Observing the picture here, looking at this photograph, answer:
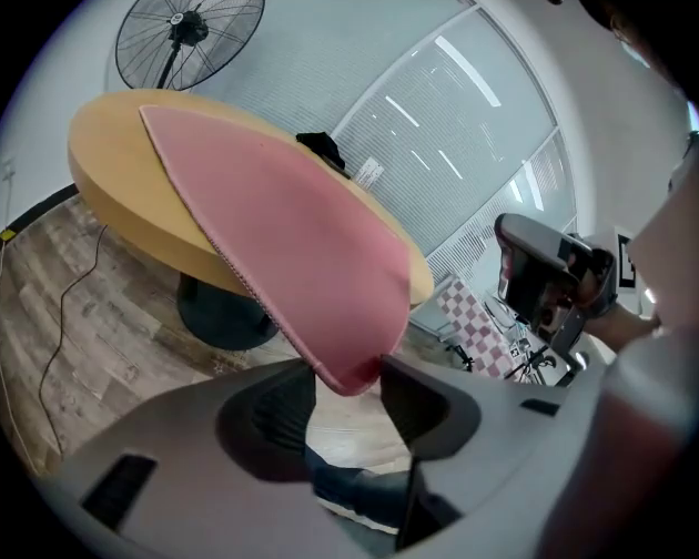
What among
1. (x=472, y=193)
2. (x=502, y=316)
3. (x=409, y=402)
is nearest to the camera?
(x=409, y=402)

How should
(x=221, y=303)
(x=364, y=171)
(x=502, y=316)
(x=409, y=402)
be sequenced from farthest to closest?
(x=502, y=316) → (x=221, y=303) → (x=364, y=171) → (x=409, y=402)

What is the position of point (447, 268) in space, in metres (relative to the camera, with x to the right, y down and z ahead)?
(0.865, -0.094, 1.354)

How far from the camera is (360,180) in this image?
2.252ft

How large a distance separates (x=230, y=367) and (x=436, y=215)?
4.900 ft

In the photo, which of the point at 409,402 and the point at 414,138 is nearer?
the point at 409,402

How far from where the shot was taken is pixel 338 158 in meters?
0.685

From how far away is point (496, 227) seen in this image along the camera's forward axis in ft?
0.451

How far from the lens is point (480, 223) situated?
1077mm

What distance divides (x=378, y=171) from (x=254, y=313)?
0.948 m

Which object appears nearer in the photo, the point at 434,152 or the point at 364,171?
the point at 364,171

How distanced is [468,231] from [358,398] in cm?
144.0

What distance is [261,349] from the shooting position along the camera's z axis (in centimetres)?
73.5

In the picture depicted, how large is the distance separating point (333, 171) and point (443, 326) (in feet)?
7.184

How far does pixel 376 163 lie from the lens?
0.667m

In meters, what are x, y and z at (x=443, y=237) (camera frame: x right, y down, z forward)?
(0.720, -0.321, 1.173)

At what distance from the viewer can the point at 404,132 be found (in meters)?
0.744

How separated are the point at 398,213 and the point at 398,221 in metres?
0.057

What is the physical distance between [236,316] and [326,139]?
0.973 m

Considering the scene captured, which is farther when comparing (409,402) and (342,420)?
(342,420)

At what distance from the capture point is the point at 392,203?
1.021m

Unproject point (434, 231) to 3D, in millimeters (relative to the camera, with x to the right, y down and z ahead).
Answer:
(628, -358, 1140)

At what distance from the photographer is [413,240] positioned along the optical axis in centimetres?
118.8
